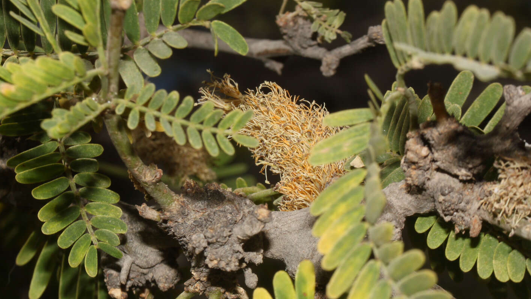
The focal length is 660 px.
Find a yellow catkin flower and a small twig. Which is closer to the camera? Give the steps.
Yellow catkin flower: at (280, 137), depth ~ 9.7 cm
Small twig: at (287, 48), depth ~ 13.0 cm
Depths: 9.7 < 13.0
Answer: yellow catkin flower
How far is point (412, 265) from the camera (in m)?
0.06
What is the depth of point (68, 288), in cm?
10.4
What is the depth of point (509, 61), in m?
0.06
